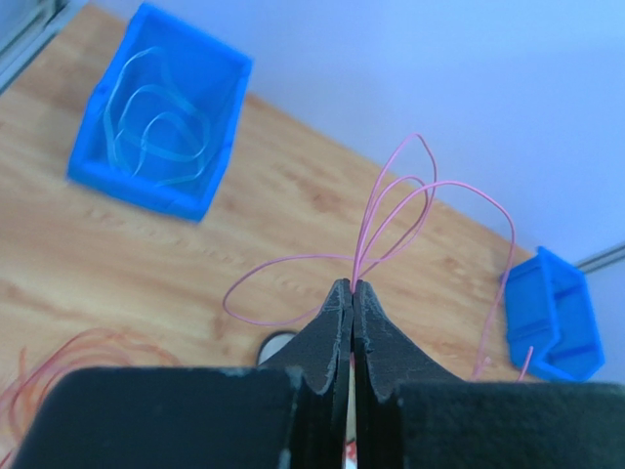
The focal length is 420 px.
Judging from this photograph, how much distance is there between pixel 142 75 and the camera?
24.83 inches

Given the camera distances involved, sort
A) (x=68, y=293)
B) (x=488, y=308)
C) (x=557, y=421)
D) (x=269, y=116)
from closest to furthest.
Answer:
(x=557, y=421) → (x=68, y=293) → (x=269, y=116) → (x=488, y=308)

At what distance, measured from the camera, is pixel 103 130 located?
542 millimetres

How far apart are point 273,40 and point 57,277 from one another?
1.481 ft

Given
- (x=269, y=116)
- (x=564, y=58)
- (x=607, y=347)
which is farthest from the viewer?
(x=607, y=347)

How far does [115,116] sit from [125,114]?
17 millimetres

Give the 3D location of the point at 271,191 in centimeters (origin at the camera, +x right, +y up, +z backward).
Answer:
(-6.2, 6.7, -67.7)

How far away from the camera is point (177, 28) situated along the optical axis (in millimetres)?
580

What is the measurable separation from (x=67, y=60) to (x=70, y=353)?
397mm

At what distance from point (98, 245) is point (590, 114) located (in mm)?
770

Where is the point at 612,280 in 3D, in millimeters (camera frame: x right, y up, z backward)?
(723, -112, -937)

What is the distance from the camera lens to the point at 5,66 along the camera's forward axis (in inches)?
22.82

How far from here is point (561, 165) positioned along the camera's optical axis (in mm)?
769

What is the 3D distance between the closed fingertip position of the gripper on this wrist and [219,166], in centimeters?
39.5

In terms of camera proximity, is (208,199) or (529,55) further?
(529,55)

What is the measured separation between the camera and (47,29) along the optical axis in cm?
63.7

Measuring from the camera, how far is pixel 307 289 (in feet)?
2.050

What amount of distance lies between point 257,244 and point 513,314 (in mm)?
548

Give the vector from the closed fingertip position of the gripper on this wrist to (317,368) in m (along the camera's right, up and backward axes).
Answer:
(-0.014, -0.004, 0.073)

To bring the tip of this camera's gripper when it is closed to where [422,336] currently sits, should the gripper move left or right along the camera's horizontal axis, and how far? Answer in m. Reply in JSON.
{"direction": "right", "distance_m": 0.172}

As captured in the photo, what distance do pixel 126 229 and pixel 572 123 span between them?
2.372ft

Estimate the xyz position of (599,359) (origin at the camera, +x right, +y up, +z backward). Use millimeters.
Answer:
(554, -241, -753)

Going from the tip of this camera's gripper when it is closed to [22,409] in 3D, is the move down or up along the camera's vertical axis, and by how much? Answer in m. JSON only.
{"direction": "down", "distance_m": 0.141}

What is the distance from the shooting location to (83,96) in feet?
1.932

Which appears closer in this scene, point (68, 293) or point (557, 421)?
point (557, 421)

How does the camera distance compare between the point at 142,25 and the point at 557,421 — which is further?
the point at 142,25

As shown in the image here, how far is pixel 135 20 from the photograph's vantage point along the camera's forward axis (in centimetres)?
54.4
